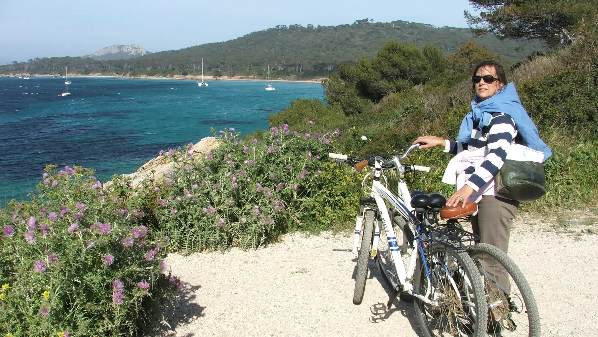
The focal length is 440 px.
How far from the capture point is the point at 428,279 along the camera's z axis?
9.68 ft

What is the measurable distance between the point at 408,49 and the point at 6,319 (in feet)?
108

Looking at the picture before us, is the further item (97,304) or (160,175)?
(160,175)

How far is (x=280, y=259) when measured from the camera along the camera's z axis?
4664 millimetres

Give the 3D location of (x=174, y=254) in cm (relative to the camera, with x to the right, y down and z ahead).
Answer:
(-133, 92, 476)

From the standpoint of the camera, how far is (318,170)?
18.5 ft

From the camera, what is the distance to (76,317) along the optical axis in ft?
8.71

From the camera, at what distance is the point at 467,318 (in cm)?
280

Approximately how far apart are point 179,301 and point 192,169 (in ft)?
5.79

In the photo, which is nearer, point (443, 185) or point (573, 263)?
point (573, 263)

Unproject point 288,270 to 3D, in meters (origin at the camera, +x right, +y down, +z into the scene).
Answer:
(-0.10, 1.00, 4.38)

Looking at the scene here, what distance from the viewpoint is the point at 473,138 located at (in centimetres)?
301

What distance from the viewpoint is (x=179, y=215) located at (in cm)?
482

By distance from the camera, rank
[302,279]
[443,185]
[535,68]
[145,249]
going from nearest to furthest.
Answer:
1. [145,249]
2. [302,279]
3. [443,185]
4. [535,68]

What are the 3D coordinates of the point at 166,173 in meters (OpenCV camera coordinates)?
(-1.56, 0.06, 5.22)

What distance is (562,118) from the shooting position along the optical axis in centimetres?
795

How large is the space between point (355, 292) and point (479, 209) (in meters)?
1.25

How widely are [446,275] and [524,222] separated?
10.8ft

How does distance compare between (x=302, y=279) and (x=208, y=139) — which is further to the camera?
(x=208, y=139)

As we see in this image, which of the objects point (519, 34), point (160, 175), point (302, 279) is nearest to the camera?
point (302, 279)

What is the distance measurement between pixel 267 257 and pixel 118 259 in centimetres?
209

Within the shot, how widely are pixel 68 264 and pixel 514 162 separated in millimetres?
2712

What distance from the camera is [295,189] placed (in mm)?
5273
